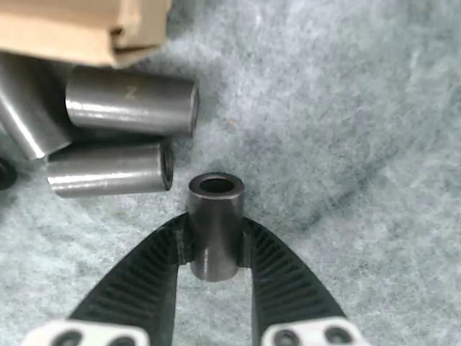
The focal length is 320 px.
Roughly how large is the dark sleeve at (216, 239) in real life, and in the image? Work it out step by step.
Physical size ~ 3.8 cm
Edge pixels: (212, 172), (219, 280)
Size in pixels = sqrt((219 - 212)**2 + (280 - 172)**2) = 108 px
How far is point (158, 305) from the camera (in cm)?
8.4
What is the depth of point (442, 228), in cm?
12.1
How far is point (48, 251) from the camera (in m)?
0.125
